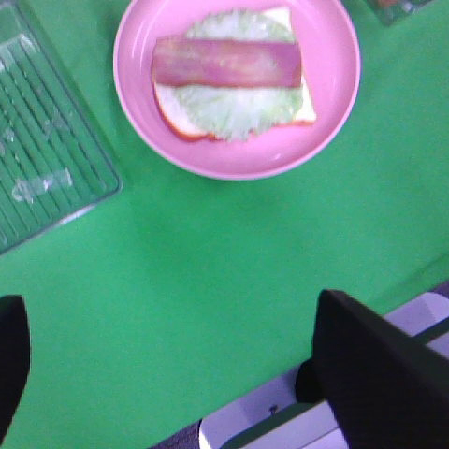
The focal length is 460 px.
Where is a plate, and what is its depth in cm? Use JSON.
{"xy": [323, 25], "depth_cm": 41.0}
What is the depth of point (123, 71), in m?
0.398
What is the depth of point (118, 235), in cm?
40.8
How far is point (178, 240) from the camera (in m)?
0.409
